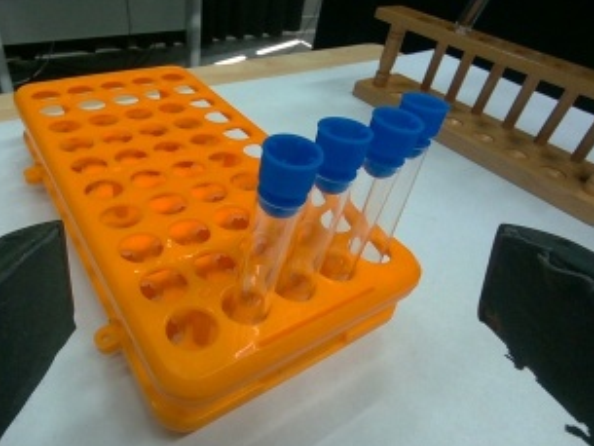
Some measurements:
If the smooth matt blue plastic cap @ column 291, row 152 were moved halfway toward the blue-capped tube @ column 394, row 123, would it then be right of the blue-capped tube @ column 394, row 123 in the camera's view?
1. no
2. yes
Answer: 1
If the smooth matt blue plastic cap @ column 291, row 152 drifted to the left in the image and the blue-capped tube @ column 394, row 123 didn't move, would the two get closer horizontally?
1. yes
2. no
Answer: 2
